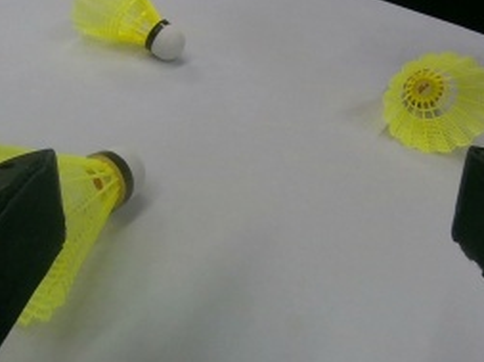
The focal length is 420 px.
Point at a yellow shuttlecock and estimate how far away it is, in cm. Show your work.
Location: (442, 92)
Edge pixels: (440, 54), (440, 152)
Span in pixels = 152 − 54 = 98 px
Actual span ≈ 6.3 cm
Depth = focal length × actual span ÷ span in pixels = 420 × 6.3 ÷ 98 = 27.0 cm
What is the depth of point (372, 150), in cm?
26.7
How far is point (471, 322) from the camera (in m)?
0.176
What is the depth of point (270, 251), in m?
0.190
